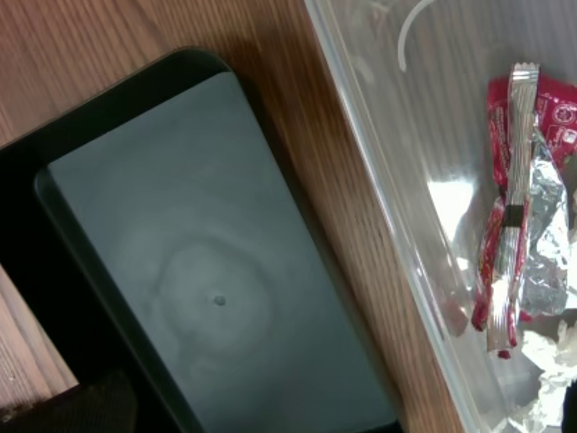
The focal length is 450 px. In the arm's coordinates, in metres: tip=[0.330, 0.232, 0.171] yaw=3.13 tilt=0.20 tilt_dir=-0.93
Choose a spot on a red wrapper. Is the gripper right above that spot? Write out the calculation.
Red wrapper: at (566, 110)
Going straight down, the gripper lands at: (385, 207)
Gap right in the picture ≈ 0.079 m
Gap up in the picture ≈ 0.056 m
Picture right, in the arm's axes = (cos(yaw), sin(yaw)) = (cos(3.13), sin(3.13)) = (-1.000, 0.012)
Picture up, in the arm's axes = (-sin(yaw), cos(yaw)) = (-0.012, -1.000)
Move = gap right * picture right + gap up * picture up = 0.079 * (-1.000, 0.012) + 0.056 * (-0.012, -1.000) = (-0.080, -0.055) m
New position = tip + move = (0.330, 0.232) + (-0.080, -0.055) = (0.250, 0.177) m
Distance to move = sqrt((-0.080)^2 + (-0.055)^2) = 0.097 m
Lined up (within 0.02 m)? 0.097 >= 0.02, so no
